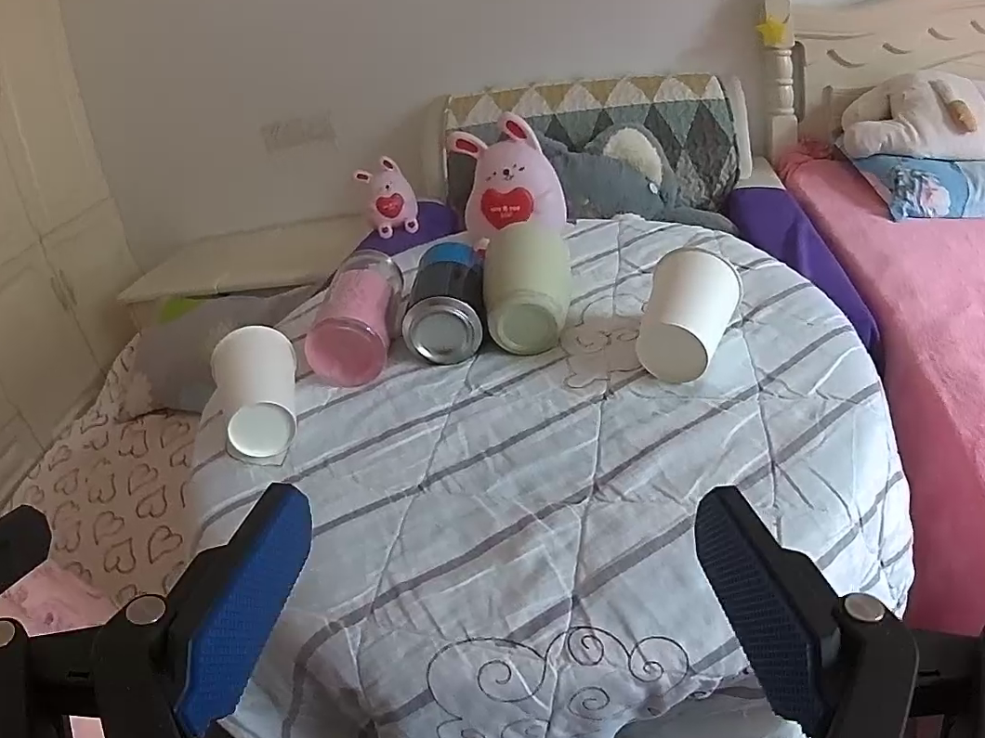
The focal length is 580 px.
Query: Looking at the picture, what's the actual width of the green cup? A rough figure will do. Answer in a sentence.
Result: I'd say 69 millimetres.
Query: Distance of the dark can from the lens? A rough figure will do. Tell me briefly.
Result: Maybe 448 millimetres.
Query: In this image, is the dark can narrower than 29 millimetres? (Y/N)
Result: N
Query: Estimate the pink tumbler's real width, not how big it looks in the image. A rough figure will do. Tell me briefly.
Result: Approximately 62 millimetres.
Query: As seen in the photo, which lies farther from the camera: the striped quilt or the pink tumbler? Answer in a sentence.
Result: My answer is the pink tumbler.
